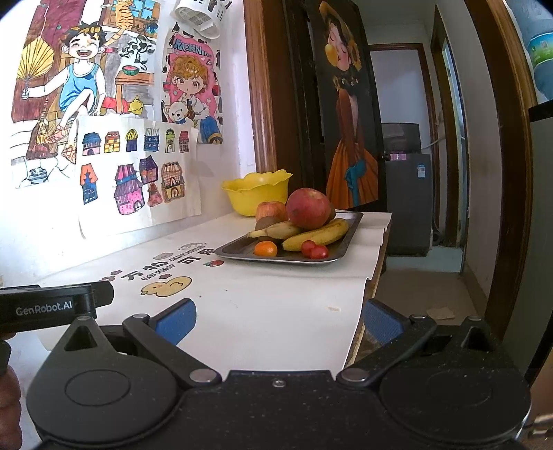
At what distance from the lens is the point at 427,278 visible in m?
1.558

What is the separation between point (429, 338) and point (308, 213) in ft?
1.048

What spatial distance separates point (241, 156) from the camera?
871 mm

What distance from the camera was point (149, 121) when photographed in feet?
1.718

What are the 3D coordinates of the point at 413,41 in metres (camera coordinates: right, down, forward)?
(1.350, -1.985, 1.767)

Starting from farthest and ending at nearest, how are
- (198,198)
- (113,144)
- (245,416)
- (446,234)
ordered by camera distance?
(446,234) > (198,198) > (113,144) > (245,416)

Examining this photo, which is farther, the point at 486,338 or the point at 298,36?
the point at 298,36

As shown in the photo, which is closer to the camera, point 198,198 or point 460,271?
point 198,198

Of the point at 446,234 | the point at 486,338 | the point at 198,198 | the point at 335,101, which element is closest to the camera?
the point at 486,338

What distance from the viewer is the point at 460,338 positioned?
6.4 cm

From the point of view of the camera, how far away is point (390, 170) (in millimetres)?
1839

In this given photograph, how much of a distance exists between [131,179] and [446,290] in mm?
1677

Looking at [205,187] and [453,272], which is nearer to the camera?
[205,187]

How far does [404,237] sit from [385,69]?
5.503ft

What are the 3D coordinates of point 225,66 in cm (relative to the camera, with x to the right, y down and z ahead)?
(-19.0, -60.8, 75.0)

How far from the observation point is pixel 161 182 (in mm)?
581

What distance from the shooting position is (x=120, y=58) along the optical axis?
0.405 metres

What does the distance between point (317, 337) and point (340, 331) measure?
2.0 cm

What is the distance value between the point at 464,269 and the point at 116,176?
1927 mm

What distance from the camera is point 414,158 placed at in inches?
69.60

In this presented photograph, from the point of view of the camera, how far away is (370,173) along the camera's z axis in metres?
1.430

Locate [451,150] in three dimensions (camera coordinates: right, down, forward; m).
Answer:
(1.592, -0.815, 1.906)

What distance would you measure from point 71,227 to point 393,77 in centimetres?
272.1
